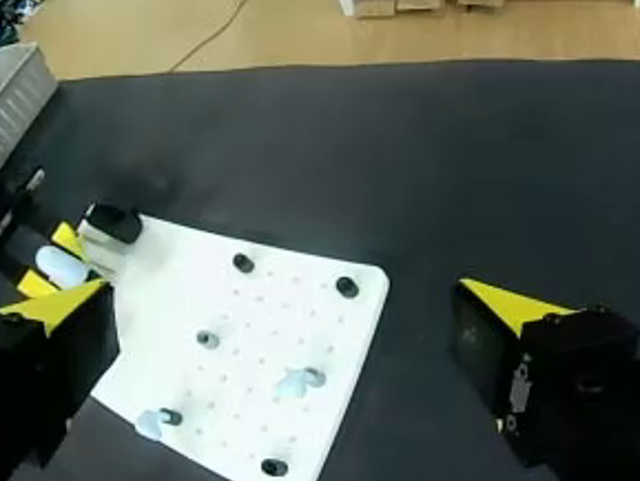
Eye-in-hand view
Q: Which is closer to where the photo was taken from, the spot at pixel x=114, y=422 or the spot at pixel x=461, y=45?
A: spot at pixel x=114, y=422
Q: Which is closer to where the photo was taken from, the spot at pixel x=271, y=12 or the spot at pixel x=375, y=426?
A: spot at pixel x=375, y=426
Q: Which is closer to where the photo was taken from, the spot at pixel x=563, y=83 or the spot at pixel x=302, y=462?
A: spot at pixel x=302, y=462
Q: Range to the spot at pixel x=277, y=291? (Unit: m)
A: 0.316
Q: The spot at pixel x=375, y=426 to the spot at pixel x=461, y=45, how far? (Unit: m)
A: 1.427
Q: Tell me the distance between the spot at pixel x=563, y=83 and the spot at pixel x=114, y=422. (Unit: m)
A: 0.425
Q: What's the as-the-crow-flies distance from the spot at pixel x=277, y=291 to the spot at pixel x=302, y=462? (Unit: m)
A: 0.117
